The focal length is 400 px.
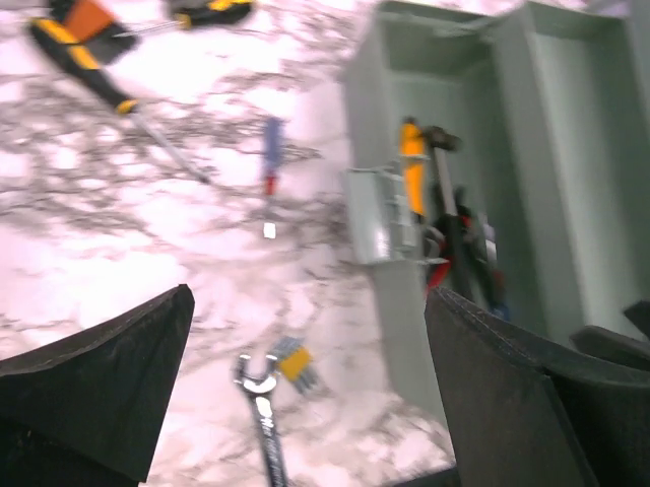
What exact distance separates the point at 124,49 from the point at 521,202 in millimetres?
473

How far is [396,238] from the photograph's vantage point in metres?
0.372

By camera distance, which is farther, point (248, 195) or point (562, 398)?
point (248, 195)

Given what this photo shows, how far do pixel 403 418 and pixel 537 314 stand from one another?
0.209m

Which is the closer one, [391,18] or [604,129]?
[391,18]

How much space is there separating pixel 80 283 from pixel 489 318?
361mm

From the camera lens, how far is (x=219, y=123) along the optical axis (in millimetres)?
422

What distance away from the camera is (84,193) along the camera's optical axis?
1.194 ft

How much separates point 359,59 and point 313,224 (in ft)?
0.617

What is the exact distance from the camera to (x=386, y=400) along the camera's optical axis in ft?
1.492

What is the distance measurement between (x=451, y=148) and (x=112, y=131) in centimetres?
39.8

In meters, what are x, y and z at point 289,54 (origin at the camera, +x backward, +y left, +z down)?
(-0.466, 0.044, -0.229)

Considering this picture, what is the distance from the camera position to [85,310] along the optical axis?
0.352m

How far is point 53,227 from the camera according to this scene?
35.1 cm

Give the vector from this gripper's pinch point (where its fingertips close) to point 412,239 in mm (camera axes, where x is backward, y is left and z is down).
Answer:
(-216, -84, -26)

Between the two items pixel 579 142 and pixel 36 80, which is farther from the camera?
pixel 579 142

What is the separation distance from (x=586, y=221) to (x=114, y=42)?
0.526 metres

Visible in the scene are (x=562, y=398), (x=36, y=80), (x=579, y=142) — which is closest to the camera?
(x=562, y=398)

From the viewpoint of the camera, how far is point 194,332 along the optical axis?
1.263ft

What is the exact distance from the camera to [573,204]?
16.83 inches

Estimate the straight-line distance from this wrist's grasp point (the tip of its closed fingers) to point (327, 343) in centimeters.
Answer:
30.0

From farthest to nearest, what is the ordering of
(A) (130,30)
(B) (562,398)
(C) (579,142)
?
(C) (579,142), (A) (130,30), (B) (562,398)

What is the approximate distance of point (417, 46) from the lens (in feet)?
1.531

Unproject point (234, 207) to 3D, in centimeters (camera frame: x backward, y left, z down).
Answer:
(-41.6, 9.8, -4.3)

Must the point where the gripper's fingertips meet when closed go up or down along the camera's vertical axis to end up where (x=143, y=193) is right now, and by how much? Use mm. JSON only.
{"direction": "up", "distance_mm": 72}

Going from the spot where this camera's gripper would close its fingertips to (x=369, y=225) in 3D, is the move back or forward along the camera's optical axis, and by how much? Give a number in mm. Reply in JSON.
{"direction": "forward", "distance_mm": 217}

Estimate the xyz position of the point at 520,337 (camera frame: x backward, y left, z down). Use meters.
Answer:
(-0.095, -0.046, 0.021)
